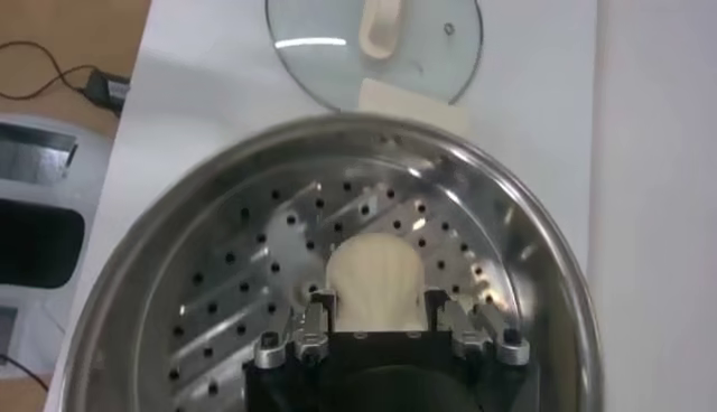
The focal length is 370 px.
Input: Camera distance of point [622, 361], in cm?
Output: 44.4 centimetres.
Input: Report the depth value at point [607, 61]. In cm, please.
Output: 54.0 centimetres.
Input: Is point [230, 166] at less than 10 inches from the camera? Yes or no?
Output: Yes.
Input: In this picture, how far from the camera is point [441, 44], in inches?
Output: 19.2 inches.
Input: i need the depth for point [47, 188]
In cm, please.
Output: 82.7 centimetres.
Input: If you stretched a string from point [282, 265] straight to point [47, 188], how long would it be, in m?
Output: 0.867 metres.
